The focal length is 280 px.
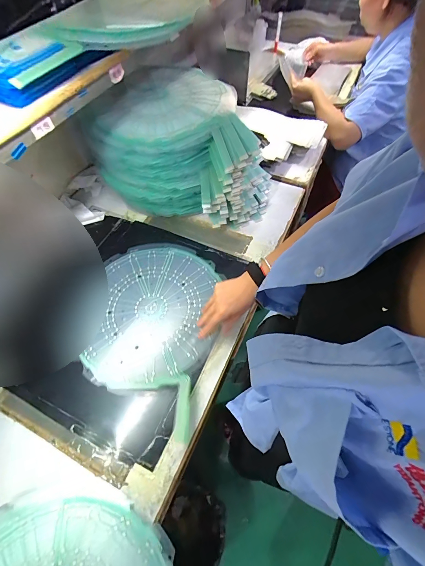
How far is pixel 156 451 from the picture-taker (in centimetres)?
48.7

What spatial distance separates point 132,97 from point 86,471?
79.4 centimetres

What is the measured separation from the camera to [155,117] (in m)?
0.635

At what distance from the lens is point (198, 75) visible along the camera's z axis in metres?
0.743

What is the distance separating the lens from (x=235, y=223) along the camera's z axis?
0.750 m

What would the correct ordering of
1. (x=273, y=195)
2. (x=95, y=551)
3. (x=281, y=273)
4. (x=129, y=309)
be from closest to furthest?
(x=281, y=273) → (x=95, y=551) → (x=129, y=309) → (x=273, y=195)

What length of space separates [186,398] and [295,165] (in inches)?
29.67

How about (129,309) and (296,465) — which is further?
(129,309)

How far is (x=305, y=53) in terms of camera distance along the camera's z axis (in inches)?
46.03

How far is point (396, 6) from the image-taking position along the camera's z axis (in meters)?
0.819

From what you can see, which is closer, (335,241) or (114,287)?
(335,241)

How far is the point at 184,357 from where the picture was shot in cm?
55.9

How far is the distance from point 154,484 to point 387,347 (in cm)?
45.3

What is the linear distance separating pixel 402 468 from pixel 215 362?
1.392 feet

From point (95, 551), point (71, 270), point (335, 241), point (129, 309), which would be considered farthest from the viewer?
point (71, 270)

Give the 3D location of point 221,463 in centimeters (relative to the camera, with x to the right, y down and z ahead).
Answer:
(3.6, 74.4, 113.4)

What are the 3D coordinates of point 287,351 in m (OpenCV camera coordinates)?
(0.065, 0.060, 0.239)

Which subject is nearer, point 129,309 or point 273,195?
point 129,309

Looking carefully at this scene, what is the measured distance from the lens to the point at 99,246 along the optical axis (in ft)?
2.389

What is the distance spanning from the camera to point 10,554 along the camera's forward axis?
401mm

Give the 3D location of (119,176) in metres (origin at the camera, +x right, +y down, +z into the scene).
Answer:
(-0.234, -0.267, 0.691)

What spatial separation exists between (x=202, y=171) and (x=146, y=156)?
0.444 ft

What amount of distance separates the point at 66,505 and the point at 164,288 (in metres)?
0.424
